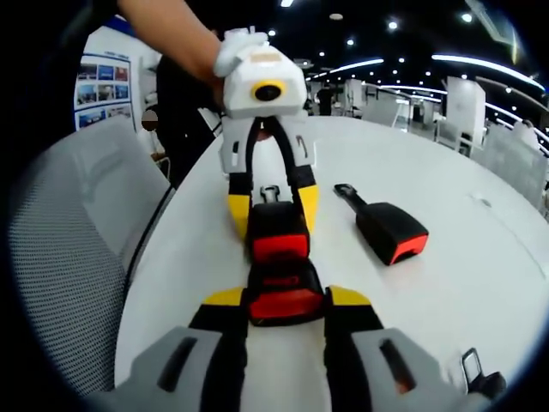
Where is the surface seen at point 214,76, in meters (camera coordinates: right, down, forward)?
(-0.078, -0.154, 0.157)

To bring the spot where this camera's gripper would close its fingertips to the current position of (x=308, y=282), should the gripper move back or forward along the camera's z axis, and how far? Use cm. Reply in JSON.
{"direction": "back", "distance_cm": 1.8}

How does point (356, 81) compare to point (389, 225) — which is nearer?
point (389, 225)

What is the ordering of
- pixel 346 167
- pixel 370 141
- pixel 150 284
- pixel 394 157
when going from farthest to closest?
pixel 370 141 > pixel 394 157 > pixel 346 167 > pixel 150 284

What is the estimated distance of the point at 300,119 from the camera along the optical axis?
0.176 meters

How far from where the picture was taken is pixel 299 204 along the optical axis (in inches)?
7.09

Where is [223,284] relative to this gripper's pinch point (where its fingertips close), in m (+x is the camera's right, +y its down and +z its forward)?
(-0.052, 0.001, 0.012)

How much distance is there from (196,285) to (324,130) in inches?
32.13

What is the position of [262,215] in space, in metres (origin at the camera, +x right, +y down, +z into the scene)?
(-0.018, 0.006, 0.169)

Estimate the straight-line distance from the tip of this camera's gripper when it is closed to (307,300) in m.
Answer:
0.029

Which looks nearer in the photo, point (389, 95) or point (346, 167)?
point (346, 167)

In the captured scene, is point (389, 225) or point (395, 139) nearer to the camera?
point (389, 225)

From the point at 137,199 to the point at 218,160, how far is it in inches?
10.27

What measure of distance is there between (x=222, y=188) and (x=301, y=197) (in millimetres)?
172

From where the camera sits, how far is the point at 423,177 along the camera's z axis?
0.979 ft

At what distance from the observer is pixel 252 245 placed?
0.140m

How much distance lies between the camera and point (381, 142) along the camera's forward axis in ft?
1.828

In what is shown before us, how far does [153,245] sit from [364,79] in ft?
22.760

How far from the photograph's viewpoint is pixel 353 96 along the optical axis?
465.7 cm

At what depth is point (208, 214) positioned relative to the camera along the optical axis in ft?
0.757

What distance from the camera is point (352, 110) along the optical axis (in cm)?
450.5

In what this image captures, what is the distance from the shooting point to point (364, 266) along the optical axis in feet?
0.467

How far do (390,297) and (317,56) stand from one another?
6.494 metres

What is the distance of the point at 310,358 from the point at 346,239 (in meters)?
0.121

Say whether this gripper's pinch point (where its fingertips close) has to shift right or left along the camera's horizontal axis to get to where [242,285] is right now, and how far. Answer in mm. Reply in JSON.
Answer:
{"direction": "left", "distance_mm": 36}

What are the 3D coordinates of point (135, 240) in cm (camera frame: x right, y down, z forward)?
(-19.1, 4.1, 17.9)

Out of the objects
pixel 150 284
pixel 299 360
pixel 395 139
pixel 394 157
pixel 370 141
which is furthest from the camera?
pixel 395 139
